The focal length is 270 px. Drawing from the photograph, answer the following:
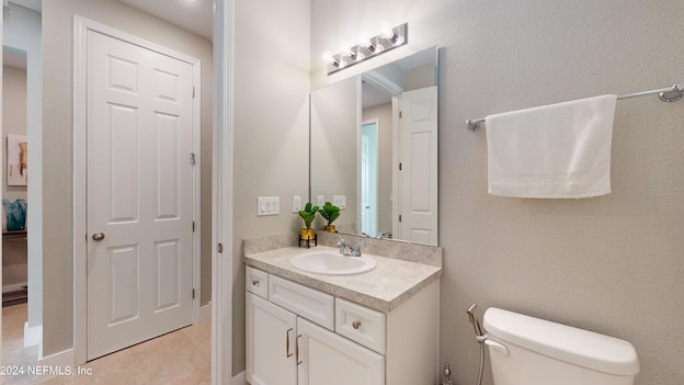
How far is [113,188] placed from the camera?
1973 mm

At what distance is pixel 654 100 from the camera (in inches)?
36.6

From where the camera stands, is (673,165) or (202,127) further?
(202,127)

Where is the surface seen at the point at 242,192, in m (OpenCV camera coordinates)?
(-0.59, 0.00, 1.62)

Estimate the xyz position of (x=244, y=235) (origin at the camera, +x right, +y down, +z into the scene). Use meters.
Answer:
(-0.58, 0.26, 1.63)

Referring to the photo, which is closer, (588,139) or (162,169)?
(588,139)

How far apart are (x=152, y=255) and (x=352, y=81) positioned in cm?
205

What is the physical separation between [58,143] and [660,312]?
3142 millimetres

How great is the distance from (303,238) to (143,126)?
155 centimetres

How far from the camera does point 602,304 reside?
102 centimetres

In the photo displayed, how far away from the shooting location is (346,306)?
1.11 meters

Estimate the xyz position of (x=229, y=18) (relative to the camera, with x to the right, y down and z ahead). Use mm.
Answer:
(-642, -999, 1536)

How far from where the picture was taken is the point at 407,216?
5.00ft

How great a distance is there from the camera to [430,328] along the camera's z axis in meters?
1.32

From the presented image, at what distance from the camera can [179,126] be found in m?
2.29

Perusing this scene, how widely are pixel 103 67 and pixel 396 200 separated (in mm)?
2250

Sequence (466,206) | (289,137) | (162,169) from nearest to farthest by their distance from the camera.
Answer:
(466,206), (289,137), (162,169)

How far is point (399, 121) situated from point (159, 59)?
203 centimetres

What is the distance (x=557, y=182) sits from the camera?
103 centimetres

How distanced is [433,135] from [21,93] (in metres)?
4.44

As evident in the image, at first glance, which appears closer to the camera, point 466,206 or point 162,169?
point 466,206

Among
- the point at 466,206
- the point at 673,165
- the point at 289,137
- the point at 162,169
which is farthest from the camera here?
the point at 162,169

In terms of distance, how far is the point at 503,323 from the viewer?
3.47 ft
